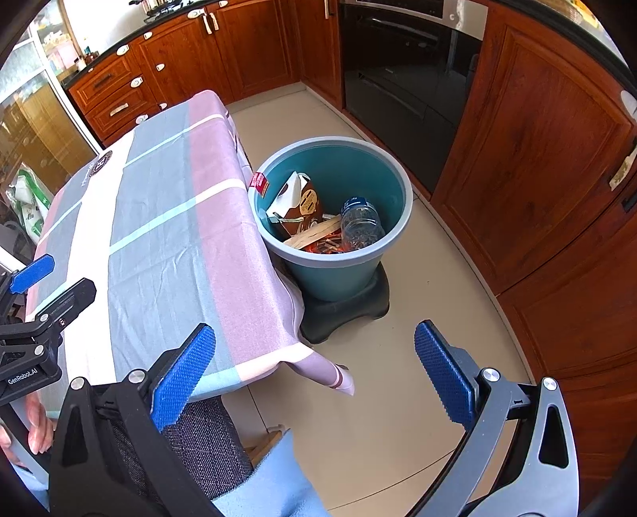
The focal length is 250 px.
sensor-to-surface at x=247, y=365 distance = 0.183 m
camera proximity the surface at x=311, y=73 vs the surface at x=239, y=365 = the surface at x=239, y=365
depth to the surface at x=176, y=329 = 0.201 m
lens-to-surface at x=235, y=193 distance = 0.271 m
proximity winner the surface at x=370, y=311 vs the surface at x=126, y=317 = the surface at x=126, y=317
Euclidean distance the surface at x=176, y=329 to the surface at x=235, y=193 = 0.166 m
estimated 3D distance, the surface at x=311, y=73 to the surface at x=126, y=317 = 1.341 m
